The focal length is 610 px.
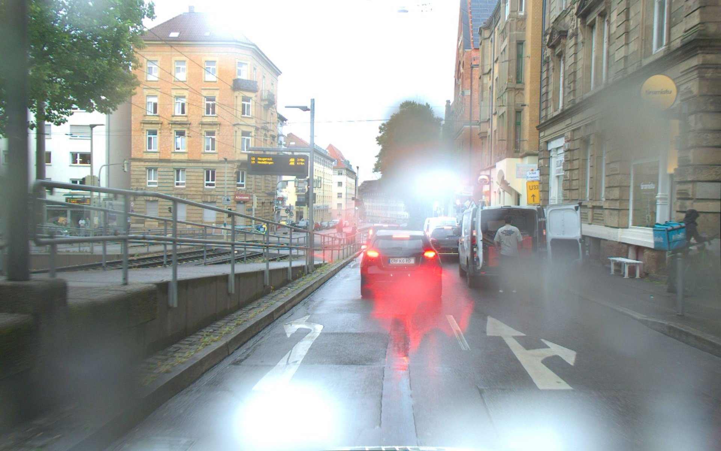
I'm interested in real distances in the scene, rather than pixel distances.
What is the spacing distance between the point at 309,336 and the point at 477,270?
6700 millimetres

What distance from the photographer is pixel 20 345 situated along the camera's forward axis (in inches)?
155

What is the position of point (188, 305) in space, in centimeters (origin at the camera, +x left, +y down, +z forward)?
(213, 96, 728)

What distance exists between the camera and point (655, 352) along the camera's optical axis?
7.47 m

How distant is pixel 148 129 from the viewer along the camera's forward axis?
65.0 meters

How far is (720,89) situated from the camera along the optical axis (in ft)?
41.7

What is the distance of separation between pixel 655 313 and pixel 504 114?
2468cm

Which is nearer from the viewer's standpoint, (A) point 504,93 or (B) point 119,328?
(B) point 119,328

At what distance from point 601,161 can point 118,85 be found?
65.5 feet

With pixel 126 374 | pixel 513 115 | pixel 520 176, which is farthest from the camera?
pixel 513 115

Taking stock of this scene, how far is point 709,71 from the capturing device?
12.7 meters

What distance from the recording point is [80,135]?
65.8 m

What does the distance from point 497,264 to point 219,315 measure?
27.1 ft

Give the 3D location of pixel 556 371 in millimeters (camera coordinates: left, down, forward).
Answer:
(-2054, 1546, 6562)

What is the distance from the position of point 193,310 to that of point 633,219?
13762 millimetres

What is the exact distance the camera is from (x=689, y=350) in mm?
7571

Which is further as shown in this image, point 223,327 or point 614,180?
point 614,180

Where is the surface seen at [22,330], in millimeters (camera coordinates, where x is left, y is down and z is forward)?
(2237, 672, 3946)

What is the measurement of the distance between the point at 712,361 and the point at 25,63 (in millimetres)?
7364

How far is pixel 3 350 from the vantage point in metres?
3.75

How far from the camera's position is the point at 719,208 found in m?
12.8

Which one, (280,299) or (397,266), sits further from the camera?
(397,266)

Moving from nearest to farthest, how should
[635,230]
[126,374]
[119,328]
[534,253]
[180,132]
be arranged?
[119,328], [126,374], [534,253], [635,230], [180,132]
